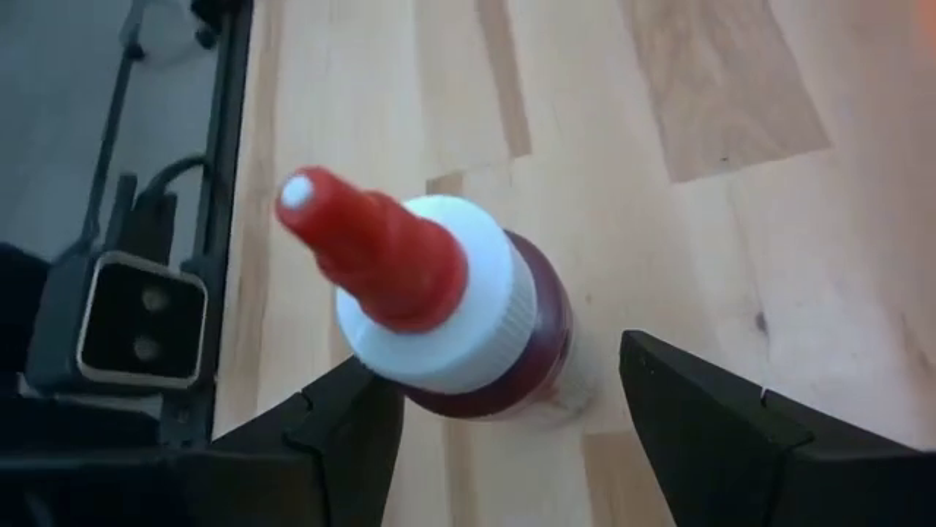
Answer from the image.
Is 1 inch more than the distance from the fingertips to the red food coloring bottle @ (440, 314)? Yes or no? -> no
